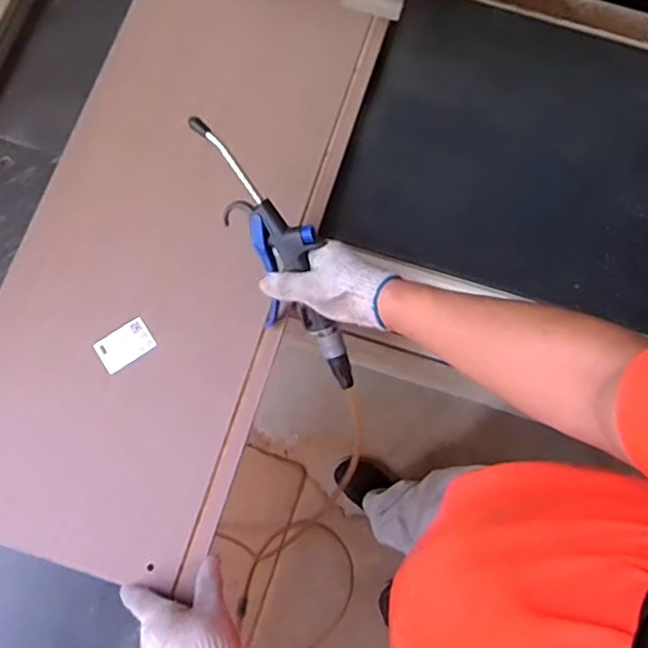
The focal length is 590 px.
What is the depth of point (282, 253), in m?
0.620
